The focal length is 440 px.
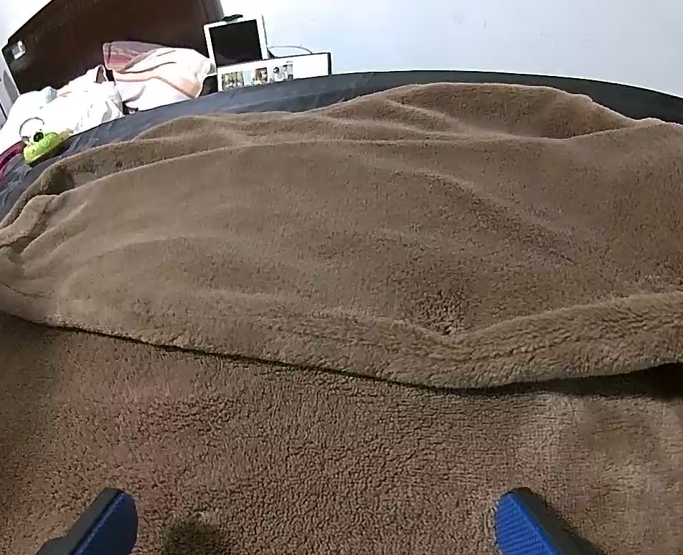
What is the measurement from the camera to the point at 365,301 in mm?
151

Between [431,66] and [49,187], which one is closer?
[49,187]

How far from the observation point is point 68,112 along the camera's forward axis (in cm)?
125.8

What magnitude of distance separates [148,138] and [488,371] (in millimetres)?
344

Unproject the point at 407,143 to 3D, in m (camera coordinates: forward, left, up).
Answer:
(0.235, -0.036, 0.075)

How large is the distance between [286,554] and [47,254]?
0.758 ft

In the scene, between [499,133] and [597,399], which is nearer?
[597,399]

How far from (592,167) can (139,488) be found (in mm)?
234

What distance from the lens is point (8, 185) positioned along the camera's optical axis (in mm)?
513

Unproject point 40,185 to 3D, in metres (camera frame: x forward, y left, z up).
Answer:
(0.324, 0.263, 0.096)

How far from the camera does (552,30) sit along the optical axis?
2.489 feet

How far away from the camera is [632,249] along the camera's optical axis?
0.146 metres

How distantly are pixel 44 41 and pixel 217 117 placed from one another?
2.004m

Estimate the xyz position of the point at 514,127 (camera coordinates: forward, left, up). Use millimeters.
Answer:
(262, -111, 102)

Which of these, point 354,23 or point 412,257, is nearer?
point 412,257

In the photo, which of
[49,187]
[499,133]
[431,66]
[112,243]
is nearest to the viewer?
[112,243]

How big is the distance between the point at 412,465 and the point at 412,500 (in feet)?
0.035

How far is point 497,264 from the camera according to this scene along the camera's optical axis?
0.154 metres

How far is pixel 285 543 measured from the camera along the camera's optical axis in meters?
0.107

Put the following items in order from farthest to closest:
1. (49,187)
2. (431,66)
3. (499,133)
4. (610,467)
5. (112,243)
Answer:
(431,66)
(49,187)
(499,133)
(112,243)
(610,467)

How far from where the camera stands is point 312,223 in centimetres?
19.3

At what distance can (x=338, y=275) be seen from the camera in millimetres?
164

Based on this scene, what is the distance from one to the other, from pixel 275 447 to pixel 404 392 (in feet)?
0.144
